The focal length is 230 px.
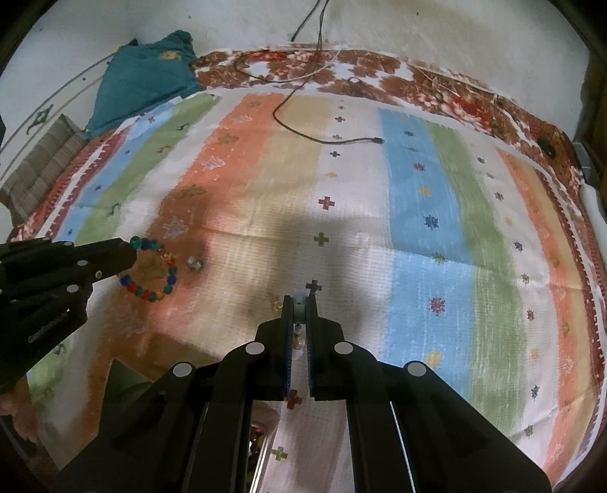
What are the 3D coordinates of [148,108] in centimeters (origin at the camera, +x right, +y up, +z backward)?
(-44.3, 40.2, -47.3)

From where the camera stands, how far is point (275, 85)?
0.506m

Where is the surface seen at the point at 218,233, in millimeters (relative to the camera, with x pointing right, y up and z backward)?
(-102, 18, -270)

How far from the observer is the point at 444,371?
183 millimetres

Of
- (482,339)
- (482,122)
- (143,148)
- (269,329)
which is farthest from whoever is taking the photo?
(482,122)

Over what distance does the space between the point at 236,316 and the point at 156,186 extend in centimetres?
25.2

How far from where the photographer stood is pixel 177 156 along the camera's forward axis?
0.351 metres

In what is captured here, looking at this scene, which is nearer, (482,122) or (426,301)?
(426,301)

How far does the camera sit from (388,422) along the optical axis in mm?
44

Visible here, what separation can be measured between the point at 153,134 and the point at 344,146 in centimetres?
42.3

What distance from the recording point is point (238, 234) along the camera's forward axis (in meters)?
0.269

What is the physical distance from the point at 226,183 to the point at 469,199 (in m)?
0.382

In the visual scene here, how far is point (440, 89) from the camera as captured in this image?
0.504m

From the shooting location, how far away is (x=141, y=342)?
19.1cm

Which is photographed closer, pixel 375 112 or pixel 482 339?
pixel 482 339

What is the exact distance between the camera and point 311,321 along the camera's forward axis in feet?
0.322

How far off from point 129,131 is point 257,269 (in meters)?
0.538

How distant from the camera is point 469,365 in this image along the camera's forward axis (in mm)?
182

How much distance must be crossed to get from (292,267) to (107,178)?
17.15 inches

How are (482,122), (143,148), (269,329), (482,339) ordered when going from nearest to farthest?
(269,329) < (482,339) < (143,148) < (482,122)

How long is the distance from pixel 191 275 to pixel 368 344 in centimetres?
20.2

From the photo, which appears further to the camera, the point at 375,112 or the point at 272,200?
the point at 375,112

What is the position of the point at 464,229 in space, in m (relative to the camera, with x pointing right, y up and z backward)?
(0.229, 0.027, -0.271)
